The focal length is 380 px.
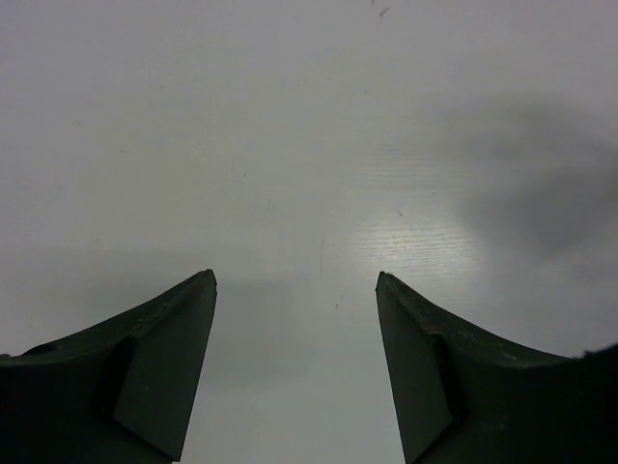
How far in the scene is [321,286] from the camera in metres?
0.313

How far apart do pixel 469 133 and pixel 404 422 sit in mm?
279

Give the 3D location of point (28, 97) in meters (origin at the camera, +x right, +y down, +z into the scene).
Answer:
(-0.243, -0.116, 0.320)

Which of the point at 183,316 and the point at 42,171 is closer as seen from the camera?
the point at 183,316

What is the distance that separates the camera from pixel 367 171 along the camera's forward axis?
320mm

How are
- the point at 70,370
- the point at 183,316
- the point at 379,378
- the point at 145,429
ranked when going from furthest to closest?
the point at 379,378
the point at 183,316
the point at 145,429
the point at 70,370

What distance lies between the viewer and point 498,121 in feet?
1.067

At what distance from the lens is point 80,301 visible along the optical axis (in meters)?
0.309

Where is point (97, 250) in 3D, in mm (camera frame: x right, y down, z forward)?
(-179, 15, 312)

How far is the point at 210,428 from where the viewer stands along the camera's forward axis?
303 mm

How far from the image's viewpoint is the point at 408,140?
1.059 ft

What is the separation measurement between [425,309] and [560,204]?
0.288 meters

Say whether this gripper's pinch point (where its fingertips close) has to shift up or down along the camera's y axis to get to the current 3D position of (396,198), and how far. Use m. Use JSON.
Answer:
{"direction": "up", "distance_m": 0.047}

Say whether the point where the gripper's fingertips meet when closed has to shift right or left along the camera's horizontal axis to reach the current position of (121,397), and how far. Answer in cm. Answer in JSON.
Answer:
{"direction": "left", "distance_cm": 3.2}

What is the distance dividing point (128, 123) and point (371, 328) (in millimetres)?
267

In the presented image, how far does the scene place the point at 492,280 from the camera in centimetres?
31.5

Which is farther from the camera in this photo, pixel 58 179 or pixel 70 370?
pixel 58 179

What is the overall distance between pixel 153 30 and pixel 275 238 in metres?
0.211

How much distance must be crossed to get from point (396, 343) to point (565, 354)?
10.83 inches

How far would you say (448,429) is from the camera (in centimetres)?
7.4

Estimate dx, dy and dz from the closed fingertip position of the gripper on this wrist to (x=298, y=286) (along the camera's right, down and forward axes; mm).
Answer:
(-5, 26, 163)

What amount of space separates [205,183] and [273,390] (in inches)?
7.06

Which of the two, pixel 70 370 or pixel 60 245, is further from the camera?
pixel 60 245

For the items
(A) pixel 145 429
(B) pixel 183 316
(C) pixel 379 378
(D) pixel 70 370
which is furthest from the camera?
(C) pixel 379 378

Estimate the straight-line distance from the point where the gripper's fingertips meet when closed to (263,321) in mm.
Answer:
173

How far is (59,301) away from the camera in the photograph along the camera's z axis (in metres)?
0.308

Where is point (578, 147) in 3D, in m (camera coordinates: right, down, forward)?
(0.231, -0.074, 0.325)
